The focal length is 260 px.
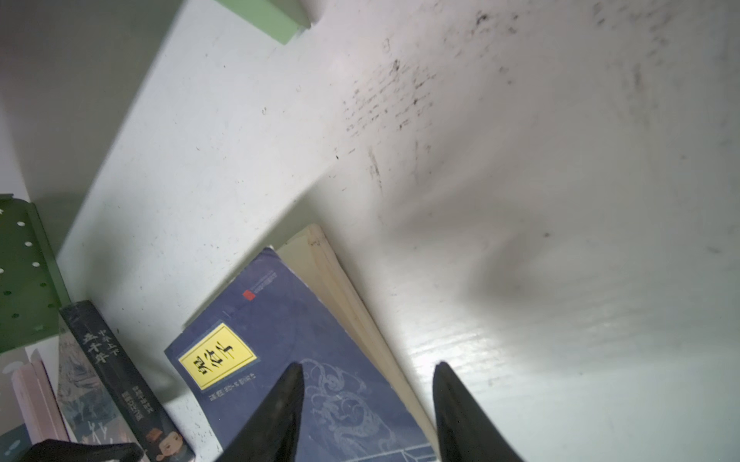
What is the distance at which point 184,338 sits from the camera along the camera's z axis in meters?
0.184

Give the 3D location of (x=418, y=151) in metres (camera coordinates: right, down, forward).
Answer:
(0.023, -0.032, 0.119)

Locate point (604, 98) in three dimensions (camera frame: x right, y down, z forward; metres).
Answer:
(0.080, -0.041, 0.089)

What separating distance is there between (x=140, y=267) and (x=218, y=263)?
4.94 inches

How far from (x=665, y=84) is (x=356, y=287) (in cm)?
13.9

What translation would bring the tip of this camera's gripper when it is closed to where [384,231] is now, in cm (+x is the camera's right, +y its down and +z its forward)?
(0.9, -4.8, 3.8)

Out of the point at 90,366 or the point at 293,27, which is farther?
the point at 90,366

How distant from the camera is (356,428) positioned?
140 mm

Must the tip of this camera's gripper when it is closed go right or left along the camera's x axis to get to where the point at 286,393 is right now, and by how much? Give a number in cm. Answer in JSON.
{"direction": "left", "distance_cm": 2.3}

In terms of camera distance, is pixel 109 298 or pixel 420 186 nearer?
pixel 420 186

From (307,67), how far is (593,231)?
14.7 centimetres

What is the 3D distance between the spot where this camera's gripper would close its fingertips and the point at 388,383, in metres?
0.040

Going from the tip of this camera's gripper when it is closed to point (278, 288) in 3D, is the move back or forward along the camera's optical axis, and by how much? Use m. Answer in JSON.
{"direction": "forward", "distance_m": 0.034}

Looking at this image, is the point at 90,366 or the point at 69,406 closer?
the point at 90,366

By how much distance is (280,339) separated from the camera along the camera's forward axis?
14.2 centimetres

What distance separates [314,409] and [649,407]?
14.8 centimetres

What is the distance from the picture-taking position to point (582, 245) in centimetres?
9.7

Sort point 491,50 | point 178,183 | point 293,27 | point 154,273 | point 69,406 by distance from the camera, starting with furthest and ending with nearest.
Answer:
point 69,406, point 154,273, point 178,183, point 293,27, point 491,50

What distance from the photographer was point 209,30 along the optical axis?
6.58 inches

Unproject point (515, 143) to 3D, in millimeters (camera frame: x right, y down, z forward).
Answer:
(58, -31, 102)

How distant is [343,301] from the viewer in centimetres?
12.6

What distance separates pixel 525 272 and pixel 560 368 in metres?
0.039

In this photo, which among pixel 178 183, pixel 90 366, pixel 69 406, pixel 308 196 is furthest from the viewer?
pixel 69 406

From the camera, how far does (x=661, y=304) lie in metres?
0.089

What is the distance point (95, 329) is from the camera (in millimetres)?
301

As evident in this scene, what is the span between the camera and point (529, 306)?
0.353ft

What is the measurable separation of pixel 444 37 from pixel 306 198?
9.9 cm
